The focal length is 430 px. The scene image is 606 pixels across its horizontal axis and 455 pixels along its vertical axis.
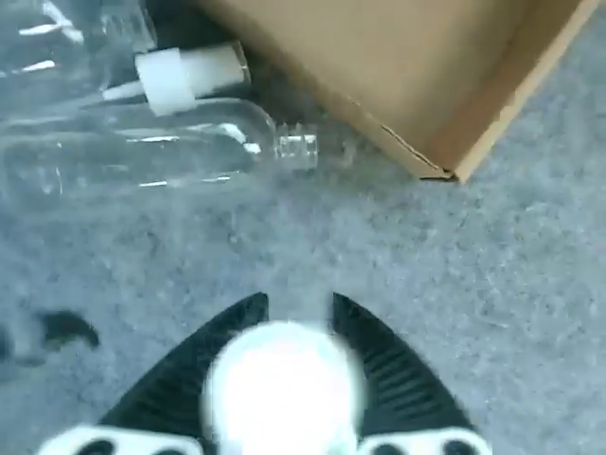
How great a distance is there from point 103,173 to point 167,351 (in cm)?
8.3

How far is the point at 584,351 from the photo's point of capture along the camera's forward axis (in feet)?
0.690

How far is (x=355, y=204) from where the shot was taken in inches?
7.62

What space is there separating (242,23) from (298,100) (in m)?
0.043

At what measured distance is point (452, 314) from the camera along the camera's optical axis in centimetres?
20.3

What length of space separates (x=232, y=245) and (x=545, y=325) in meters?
0.155

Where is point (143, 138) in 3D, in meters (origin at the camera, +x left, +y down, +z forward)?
(0.073, -0.038, 0.184)

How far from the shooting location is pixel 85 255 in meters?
0.186

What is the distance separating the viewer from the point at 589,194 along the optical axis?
202 mm

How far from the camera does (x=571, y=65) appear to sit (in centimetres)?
19.5

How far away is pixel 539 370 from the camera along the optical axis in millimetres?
209

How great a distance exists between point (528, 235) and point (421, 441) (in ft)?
0.502

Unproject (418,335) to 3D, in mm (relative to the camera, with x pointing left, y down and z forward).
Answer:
(-49, 51, 203)

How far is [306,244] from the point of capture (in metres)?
0.194

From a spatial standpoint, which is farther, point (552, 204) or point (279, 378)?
point (552, 204)

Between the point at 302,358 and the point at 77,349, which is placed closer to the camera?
the point at 302,358

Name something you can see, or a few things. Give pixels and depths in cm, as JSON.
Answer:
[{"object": "cardboard box", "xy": [426, 77], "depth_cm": 18.9}, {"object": "uncapped bottle", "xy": [143, 156], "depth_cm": 18.4}]

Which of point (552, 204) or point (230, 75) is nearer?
point (230, 75)
